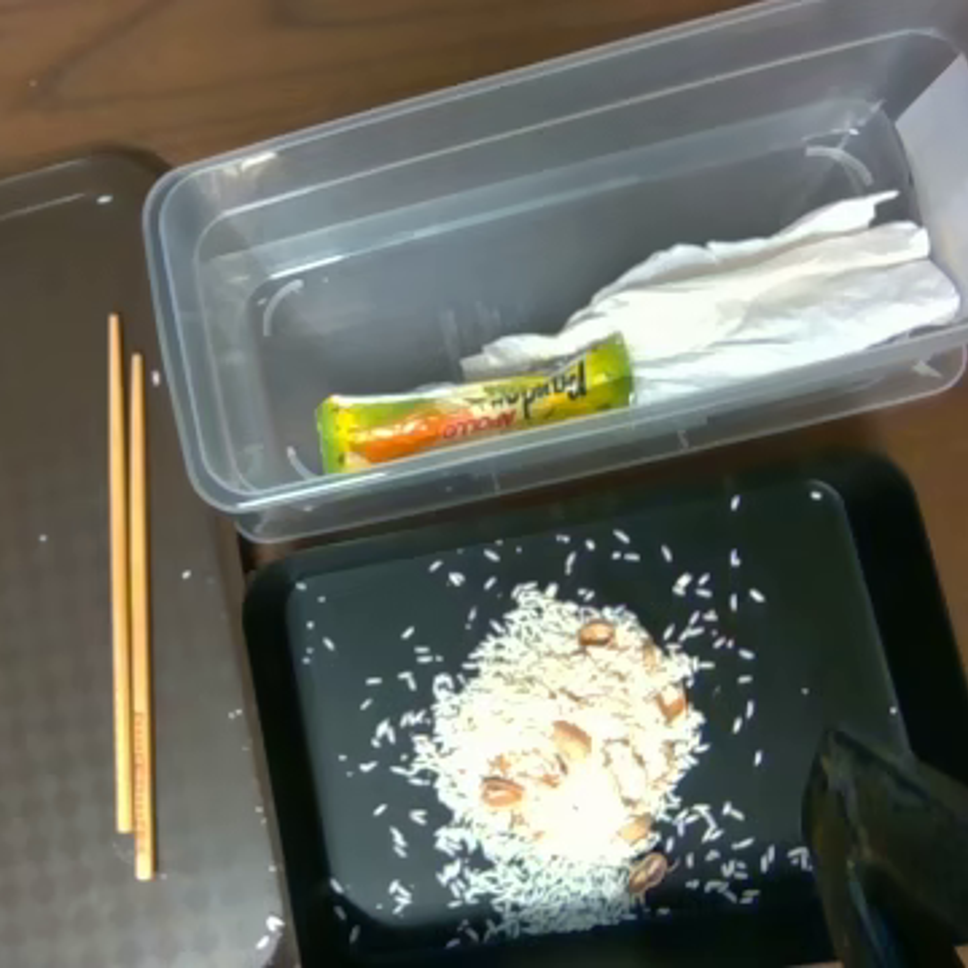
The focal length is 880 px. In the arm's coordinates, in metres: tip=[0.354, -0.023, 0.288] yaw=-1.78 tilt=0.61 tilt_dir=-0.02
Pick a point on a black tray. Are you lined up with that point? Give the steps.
Black tray: pixel (845, 633)
Where the gripper would land if lowered straight down: (456, 670)
Error right in the picture ≈ 0.162 m
Error up in the picture ≈ 0.016 m
Picture right, in the arm's axes = (cos(yaw), sin(yaw)) = (cos(-1.78), sin(-1.78)) = (-0.208, -0.978)
Picture up, in the arm's axes = (-sin(yaw), cos(yaw)) = (0.978, -0.208)
Move = error right * picture right + error up * picture up = 0.162 * (-0.208, -0.978) + 0.016 * (0.978, -0.208) = (-0.018, -0.162) m
New position = tip + move = (0.354, -0.023) + (-0.018, -0.162) = (0.336, -0.185) m
Length of the move = sqrt((-0.018)^2 + (-0.162)^2) = 0.163 m
Lined up (within 0.02 m)? 0.163 >= 0.02, so no
